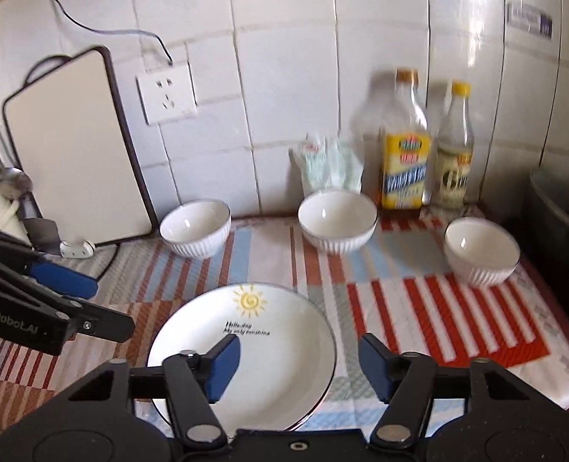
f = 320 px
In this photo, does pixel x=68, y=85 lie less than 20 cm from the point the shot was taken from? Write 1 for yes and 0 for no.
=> 0
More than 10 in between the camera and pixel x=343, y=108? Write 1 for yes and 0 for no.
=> 1
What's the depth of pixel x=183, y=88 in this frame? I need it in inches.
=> 18.0 in
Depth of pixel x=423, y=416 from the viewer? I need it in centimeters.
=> 5.8 cm
